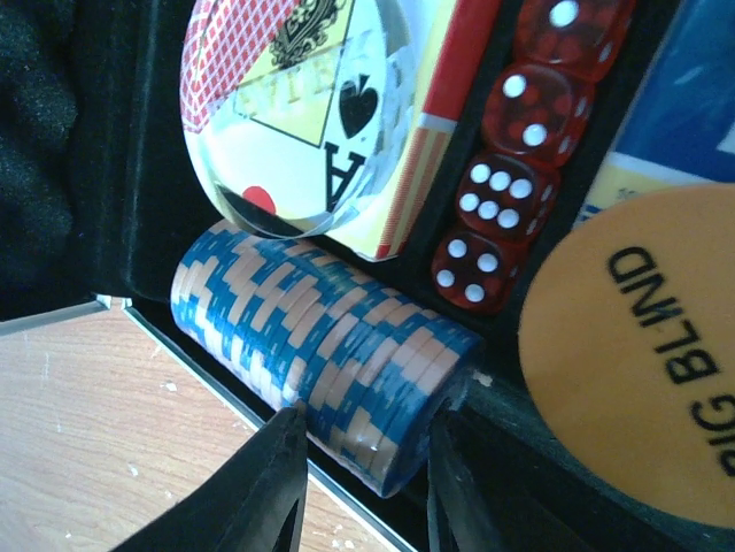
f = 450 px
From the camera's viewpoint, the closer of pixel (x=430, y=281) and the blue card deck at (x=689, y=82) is the blue card deck at (x=689, y=82).
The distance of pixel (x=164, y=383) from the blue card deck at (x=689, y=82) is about 213 mm.
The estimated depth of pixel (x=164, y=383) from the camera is 205 mm.
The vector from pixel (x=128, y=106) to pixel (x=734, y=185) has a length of 130 mm.
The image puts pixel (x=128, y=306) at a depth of 149 mm.
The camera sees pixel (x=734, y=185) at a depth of 57 mm.
